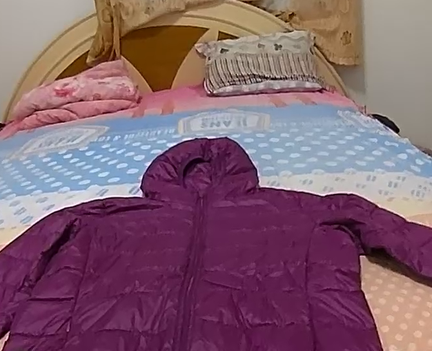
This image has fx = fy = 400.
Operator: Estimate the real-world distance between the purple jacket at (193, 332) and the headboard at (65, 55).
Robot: 202.6 centimetres
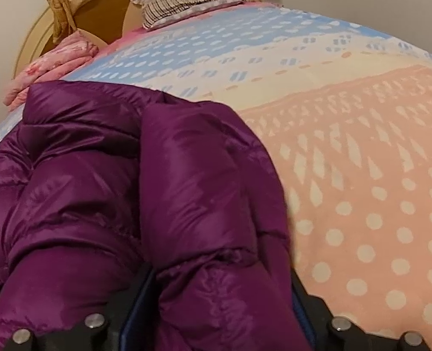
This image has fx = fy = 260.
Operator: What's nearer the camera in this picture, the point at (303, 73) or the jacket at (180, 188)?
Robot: the jacket at (180, 188)
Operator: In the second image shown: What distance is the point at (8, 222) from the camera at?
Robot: 11.3 centimetres
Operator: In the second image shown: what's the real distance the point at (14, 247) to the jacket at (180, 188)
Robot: 9.4 centimetres
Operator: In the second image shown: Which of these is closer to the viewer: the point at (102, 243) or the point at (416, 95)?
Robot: the point at (102, 243)
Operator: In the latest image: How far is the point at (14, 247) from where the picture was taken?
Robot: 10.1 centimetres
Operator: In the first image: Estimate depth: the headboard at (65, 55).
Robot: 204.5 centimetres
